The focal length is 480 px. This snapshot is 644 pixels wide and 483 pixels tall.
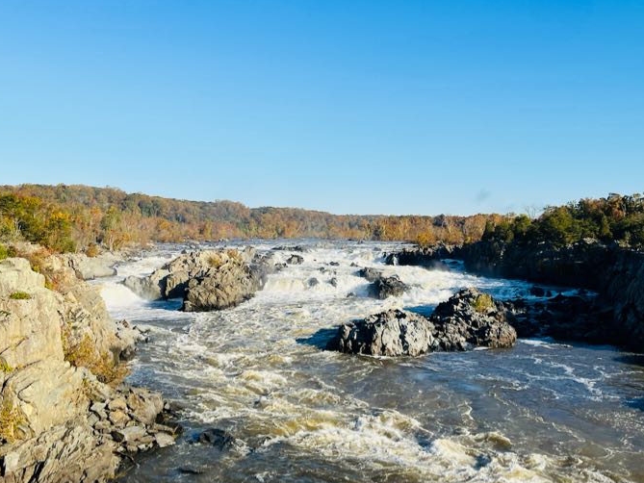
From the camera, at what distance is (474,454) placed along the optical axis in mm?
15265

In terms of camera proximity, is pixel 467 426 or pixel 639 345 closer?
pixel 467 426

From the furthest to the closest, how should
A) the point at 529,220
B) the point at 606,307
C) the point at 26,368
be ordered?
the point at 529,220, the point at 606,307, the point at 26,368

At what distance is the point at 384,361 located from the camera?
86.1ft

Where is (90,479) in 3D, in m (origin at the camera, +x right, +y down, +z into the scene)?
(-6.21, 6.38, 12.65)

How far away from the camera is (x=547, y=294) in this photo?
45392mm

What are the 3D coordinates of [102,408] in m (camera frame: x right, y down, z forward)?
(-7.36, 5.61, 15.90)

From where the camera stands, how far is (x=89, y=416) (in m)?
15.4

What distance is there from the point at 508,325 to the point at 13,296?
2763 cm

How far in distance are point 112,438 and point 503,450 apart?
41.5 feet

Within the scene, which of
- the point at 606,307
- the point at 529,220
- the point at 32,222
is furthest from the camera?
the point at 529,220

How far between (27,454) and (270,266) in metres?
42.3

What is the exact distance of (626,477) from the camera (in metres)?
14.1

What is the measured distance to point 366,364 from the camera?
25565 mm

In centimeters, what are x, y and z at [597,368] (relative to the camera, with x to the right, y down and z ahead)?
(1479, 682, 2580)

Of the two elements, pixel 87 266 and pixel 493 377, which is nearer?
pixel 493 377

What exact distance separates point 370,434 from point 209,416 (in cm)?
609

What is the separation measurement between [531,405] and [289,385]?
10477mm

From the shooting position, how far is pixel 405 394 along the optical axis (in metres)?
21.1

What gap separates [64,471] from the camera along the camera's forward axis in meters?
12.6

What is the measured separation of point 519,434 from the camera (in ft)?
56.0

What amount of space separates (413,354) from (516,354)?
635 centimetres

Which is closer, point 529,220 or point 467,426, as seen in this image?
point 467,426
